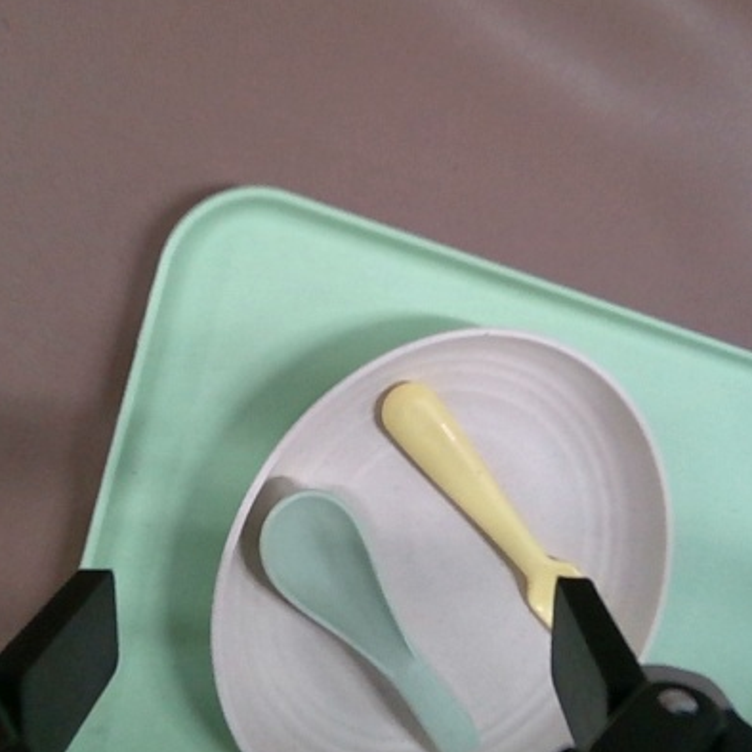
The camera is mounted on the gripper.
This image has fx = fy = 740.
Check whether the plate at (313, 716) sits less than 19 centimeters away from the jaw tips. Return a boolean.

True

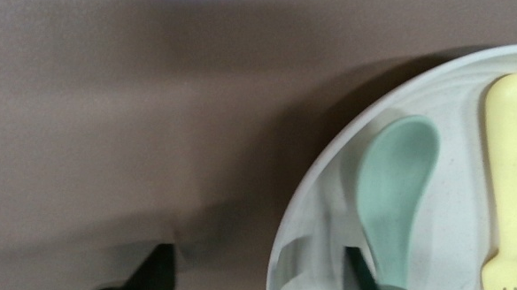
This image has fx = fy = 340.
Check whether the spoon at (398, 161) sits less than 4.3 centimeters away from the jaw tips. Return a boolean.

False

